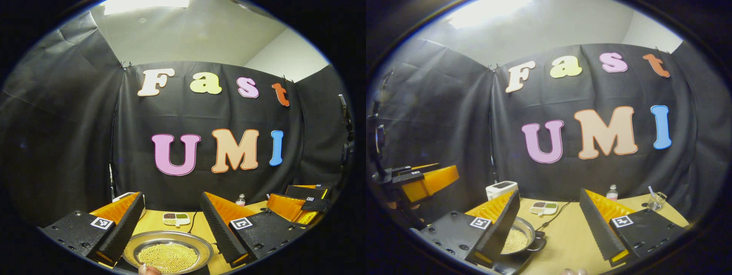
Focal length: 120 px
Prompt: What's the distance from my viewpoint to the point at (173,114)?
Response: 792 mm

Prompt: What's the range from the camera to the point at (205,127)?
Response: 769 mm

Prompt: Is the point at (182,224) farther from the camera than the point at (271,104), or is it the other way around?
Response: the point at (271,104)

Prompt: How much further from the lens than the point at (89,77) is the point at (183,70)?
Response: 405 mm

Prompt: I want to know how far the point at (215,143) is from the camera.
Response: 754 mm

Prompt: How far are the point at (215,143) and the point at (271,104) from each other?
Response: 590 mm

